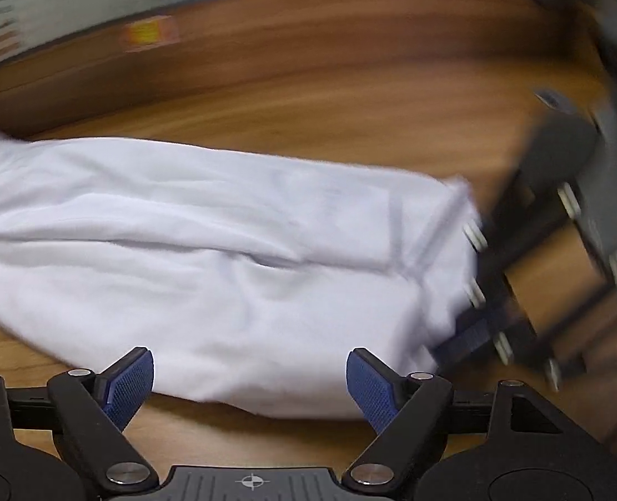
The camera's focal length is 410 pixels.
150 centimeters — is the point at [581, 63] closer than that to the camera?
Answer:
Yes.
57 centimeters — is the point at [90, 352] closer than that to the camera?
Answer:
Yes.
49 centimeters — is the point at [89, 231] closer than that to the camera?
Answer:
Yes.
30 centimeters — is the point at [142, 15] closer than that to the camera?
Answer:
No.
4 centimeters — is the point at [255, 486] closer than that to the camera?
Answer:
No.
